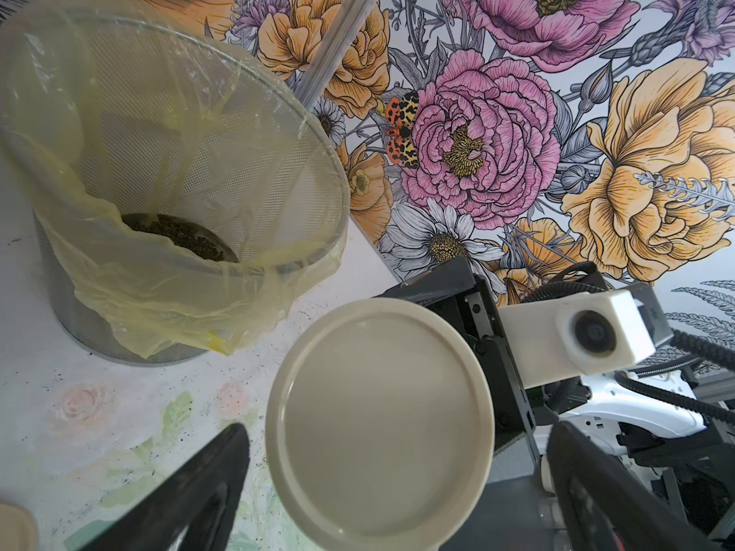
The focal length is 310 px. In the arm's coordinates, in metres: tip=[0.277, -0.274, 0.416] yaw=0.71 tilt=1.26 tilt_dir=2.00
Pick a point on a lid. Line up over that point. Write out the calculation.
Lid: at (377, 419)
Spot straight below the gripper: (370, 450)
Offset right in the picture: about -0.001 m
Offset up in the picture: about 0.008 m
Picture right, in the arm's axes = (cos(yaw), sin(yaw)) = (cos(0.71), sin(0.71)) = (0.758, 0.652)
Picture up, in the arm's axes = (-sin(yaw), cos(yaw)) = (-0.652, 0.758)
Move = offset right * picture right + offset up * picture up = -0.001 * (0.758, 0.652) + 0.008 * (-0.652, 0.758) = (-0.006, 0.005) m
Target = tip + move = (0.277, -0.274) + (-0.006, 0.005) = (0.271, -0.269) m
Length of the move = sqrt((-0.006)^2 + 0.005^2) = 0.008 m
Lined up before moving (within 0.02 m)? 0.008 < 0.02, so yes
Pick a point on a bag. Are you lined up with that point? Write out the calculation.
Bag: at (162, 306)
Spot straight below the gripper: (370, 450)
Offset right in the picture: about -0.078 m
Offset up in the picture: about 0.088 m
Picture right, in the arm's axes = (cos(yaw), sin(yaw)) = (cos(0.71), sin(0.71)) = (0.758, 0.652)
Picture up, in the arm's axes = (-sin(yaw), cos(yaw)) = (-0.652, 0.758)
Move = offset right * picture right + offset up * picture up = -0.078 * (0.758, 0.652) + 0.088 * (-0.652, 0.758) = (-0.116, 0.016) m
Target = tip + move = (0.277, -0.274) + (-0.116, 0.016) = (0.161, -0.258) m
Length of the move = sqrt((-0.116)^2 + 0.016^2) = 0.117 m
Lined up (within 0.02 m)? 0.117 >= 0.02, so no
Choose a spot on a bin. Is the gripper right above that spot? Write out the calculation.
Bin: at (339, 191)
Spot straight below the gripper: (370, 450)
Offset right in the picture: about 0.021 m (as if seen from straight overhead; perspective puts the point's pixel left of the landing spot)
Offset up in the picture: about 0.270 m
Picture right, in the arm's axes = (cos(yaw), sin(yaw)) = (cos(0.71), sin(0.71)) = (0.758, 0.652)
Picture up, in the arm's axes = (-sin(yaw), cos(yaw)) = (-0.652, 0.758)
Move = offset right * picture right + offset up * picture up = 0.021 * (0.758, 0.652) + 0.270 * (-0.652, 0.758) = (-0.160, 0.218) m
Target = tip + move = (0.277, -0.274) + (-0.160, 0.218) = (0.117, -0.056) m
Length of the move = sqrt((-0.160)^2 + 0.218^2) = 0.270 m
Lined up (within 0.02 m)? 0.270 >= 0.02, so no
